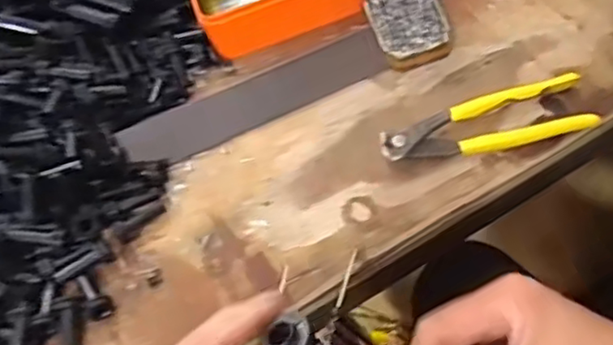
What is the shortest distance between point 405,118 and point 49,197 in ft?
0.87

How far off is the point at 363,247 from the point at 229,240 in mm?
99

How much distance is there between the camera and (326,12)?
1.888 feet

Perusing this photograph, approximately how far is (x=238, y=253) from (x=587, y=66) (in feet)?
1.02

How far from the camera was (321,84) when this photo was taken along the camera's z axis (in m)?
0.56

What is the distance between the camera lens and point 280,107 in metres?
0.56

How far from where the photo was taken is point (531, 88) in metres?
0.48

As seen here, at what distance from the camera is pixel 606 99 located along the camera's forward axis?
0.46 metres

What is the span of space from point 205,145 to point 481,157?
0.23 meters

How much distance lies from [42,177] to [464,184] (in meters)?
0.30

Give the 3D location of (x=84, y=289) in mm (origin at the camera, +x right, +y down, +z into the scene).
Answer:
(-146, 81, 490)

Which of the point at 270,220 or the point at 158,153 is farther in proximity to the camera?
the point at 158,153

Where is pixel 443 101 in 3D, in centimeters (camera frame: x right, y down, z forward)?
(11.3, -5.9, 51.0)

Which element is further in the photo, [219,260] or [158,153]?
[158,153]

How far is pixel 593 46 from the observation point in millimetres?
499

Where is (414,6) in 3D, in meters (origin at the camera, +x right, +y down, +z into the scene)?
(0.096, -0.145, 0.549)

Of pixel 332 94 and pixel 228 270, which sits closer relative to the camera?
pixel 228 270

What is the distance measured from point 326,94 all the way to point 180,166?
12.8 centimetres

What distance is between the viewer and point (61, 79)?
1.830 feet

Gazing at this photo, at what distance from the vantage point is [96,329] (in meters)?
0.48

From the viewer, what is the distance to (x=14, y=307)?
1.592 feet
